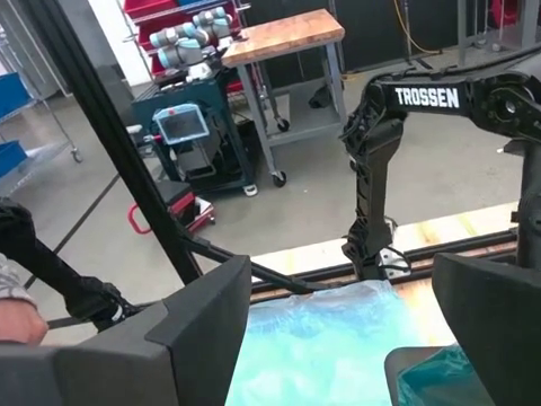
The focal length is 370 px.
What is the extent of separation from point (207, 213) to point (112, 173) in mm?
1900

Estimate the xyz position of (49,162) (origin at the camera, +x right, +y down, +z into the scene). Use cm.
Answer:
(-275.3, -50.0, 483.4)

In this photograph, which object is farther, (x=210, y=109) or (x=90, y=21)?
(x=90, y=21)

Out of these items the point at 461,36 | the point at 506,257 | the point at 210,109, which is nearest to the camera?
the point at 506,257

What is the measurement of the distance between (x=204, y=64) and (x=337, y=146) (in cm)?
126.3

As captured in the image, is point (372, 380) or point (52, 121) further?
point (52, 121)

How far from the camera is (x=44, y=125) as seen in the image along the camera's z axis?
5.13 m

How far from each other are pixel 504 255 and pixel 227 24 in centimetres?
316.3

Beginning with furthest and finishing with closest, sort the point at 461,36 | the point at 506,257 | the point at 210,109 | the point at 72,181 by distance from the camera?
the point at 72,181 → the point at 461,36 → the point at 210,109 → the point at 506,257

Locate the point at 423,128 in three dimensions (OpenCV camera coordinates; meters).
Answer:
(1.291, -0.634, 2.964)

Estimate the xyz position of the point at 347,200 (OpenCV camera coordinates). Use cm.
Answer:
(52.1, -1.9, 240.8)

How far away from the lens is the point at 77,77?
1.803 feet

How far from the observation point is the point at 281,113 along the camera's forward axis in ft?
11.25

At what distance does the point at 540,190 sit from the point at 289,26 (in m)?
2.86

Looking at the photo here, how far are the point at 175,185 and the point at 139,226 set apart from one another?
49.8cm

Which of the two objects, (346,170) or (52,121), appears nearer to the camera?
(346,170)

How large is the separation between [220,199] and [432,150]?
1669 millimetres

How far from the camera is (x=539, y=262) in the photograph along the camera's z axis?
0.879ft

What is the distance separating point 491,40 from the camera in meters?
3.60

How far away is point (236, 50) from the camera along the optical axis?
8.218 feet

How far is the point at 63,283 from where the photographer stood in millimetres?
759

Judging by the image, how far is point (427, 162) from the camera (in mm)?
2530

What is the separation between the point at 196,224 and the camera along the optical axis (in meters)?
2.55
